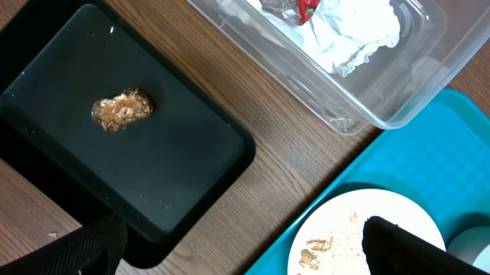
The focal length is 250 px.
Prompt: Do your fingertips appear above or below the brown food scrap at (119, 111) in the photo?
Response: below

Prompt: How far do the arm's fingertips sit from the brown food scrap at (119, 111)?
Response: 23.3 cm

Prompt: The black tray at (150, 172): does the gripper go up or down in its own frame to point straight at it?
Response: down

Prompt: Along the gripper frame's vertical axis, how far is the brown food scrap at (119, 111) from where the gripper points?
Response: 2.1 cm down

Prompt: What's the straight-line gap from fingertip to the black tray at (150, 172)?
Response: 23.1 cm

